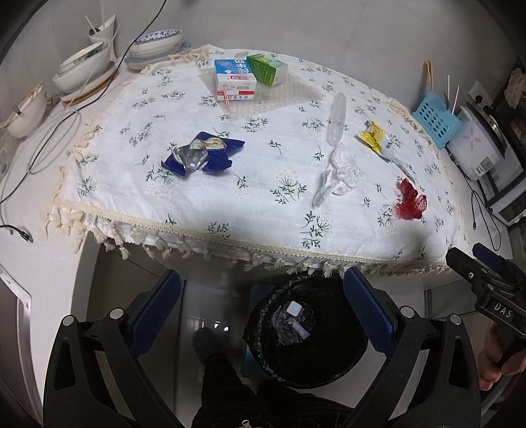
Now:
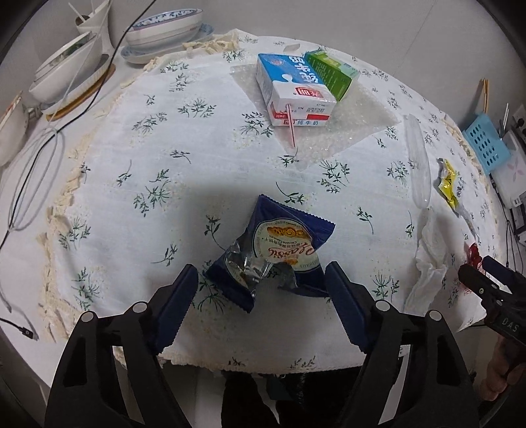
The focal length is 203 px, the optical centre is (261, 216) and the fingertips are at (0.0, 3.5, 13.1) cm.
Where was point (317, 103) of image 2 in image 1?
[243, 83]
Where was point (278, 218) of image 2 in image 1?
[209, 138]
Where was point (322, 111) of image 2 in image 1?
[247, 88]
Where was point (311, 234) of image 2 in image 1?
[226, 144]
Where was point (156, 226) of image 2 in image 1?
[140, 149]
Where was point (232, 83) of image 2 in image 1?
[198, 80]
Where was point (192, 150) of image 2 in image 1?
[167, 114]
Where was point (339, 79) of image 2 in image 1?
[269, 70]
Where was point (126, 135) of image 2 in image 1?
[128, 110]
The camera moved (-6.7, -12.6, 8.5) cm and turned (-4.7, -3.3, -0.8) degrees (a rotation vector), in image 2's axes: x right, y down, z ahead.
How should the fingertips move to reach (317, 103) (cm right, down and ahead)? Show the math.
Match in image 1: (243, 83)
Lens distortion: too large to triangulate
Estimated depth ≈ 17.6 cm
Right of the camera ≈ 5.7 cm
Down from the camera ≈ -11.4 cm
From the fingertips = (right, down, depth) - fingertips = (5.7, -11.4, 17.6) - (0.0, 3.5, 13.1) = (5.7, -14.9, 4.5) cm
If I closed now, would that point be between the fingertips? no
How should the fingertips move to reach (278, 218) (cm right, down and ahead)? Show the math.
Match in image 1: (209, 138)
Lens distortion: too large to triangulate
Estimated depth ≈ 15.4 cm
Right of the camera = (x - centre x) · depth / focal length = (278 - 261) · 15.4 / 203 = 1.3 cm
Down from the camera = (y - centre y) · depth / focal length = (218 - 216) · 15.4 / 203 = 0.2 cm
From the fingertips = (right, down, depth) - fingertips = (1.3, 0.2, 15.4) - (0.0, 3.5, 13.1) = (1.3, -3.3, 2.3) cm
If I closed now, would that point be between the fingertips? no
